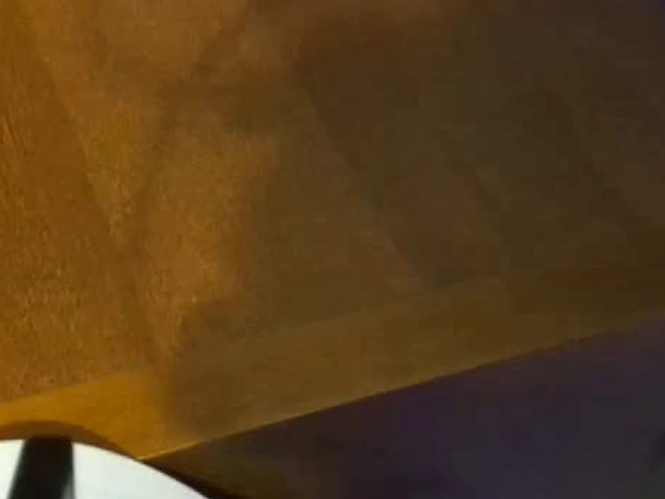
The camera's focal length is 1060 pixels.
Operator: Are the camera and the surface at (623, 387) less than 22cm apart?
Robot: No
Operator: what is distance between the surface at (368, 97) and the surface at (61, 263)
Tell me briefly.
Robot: Just about 14.5cm.
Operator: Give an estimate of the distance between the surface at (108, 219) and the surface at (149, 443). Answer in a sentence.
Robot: The distance is about 9.3cm.
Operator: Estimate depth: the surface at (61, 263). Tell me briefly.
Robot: Maybe 35.0cm.
